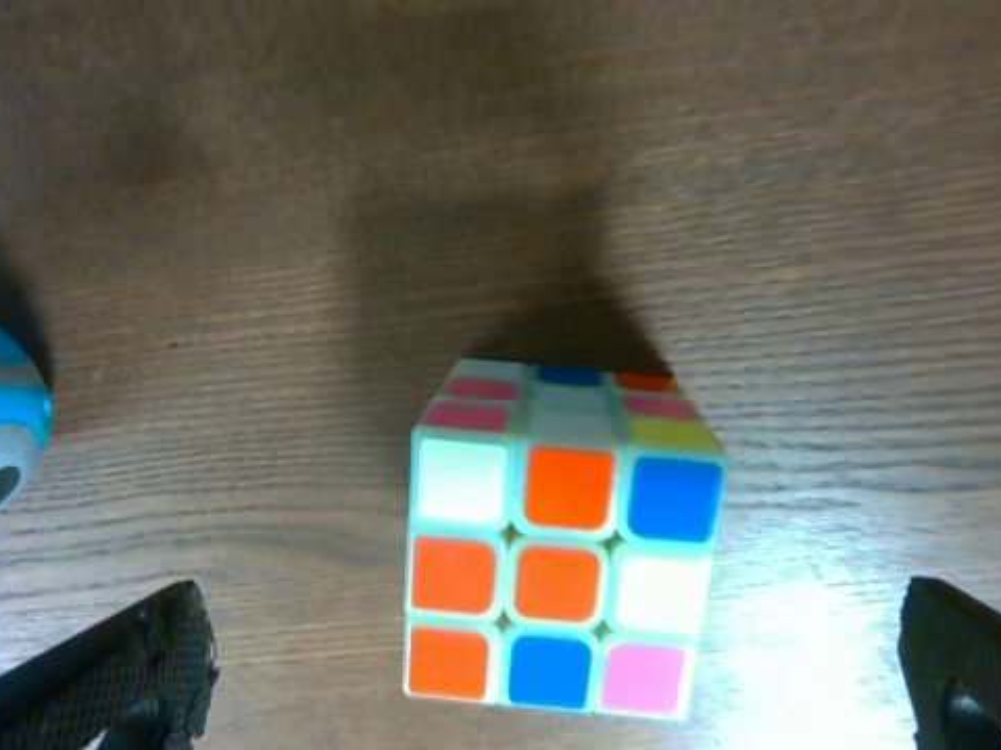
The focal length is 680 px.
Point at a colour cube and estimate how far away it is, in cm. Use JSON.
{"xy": [566, 455], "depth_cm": 11.8}
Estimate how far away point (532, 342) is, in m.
0.172
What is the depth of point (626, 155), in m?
0.160
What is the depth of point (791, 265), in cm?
16.5
